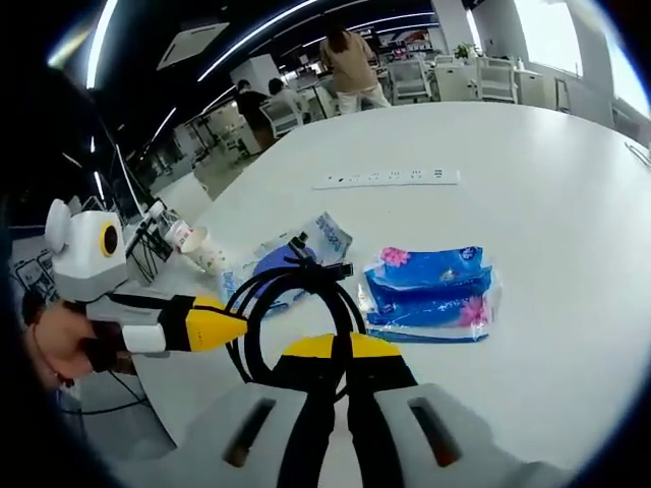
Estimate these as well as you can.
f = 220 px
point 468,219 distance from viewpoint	25.6 cm
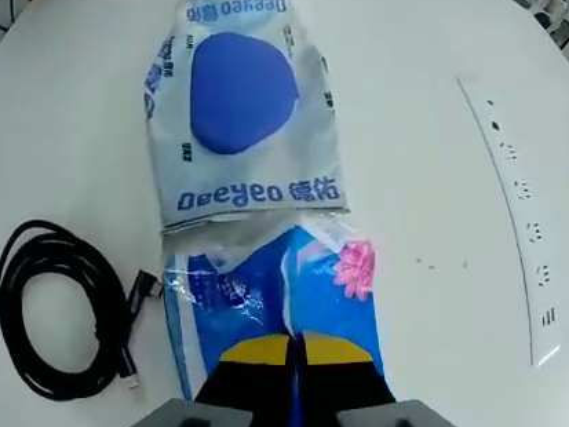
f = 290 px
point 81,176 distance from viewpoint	15.9 cm
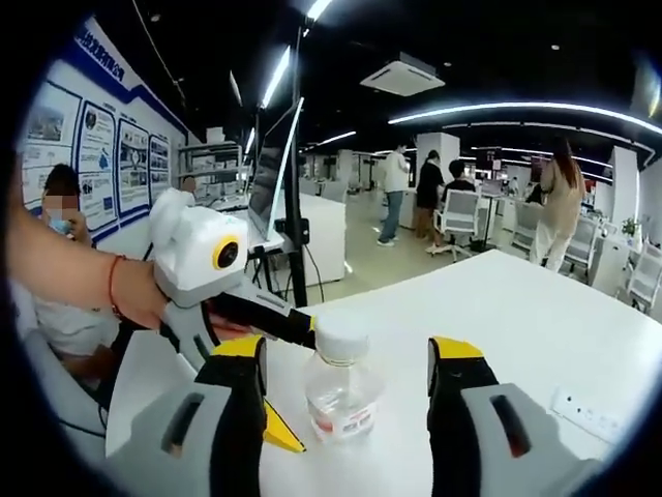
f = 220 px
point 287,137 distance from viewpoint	33.0 cm
